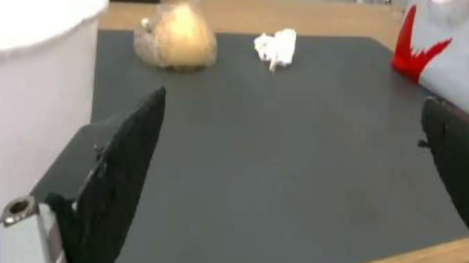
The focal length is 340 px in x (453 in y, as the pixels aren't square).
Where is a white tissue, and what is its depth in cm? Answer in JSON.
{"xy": [274, 48], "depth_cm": 47.0}
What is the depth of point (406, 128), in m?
0.379
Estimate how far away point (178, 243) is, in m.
0.219
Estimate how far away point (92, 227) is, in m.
0.082
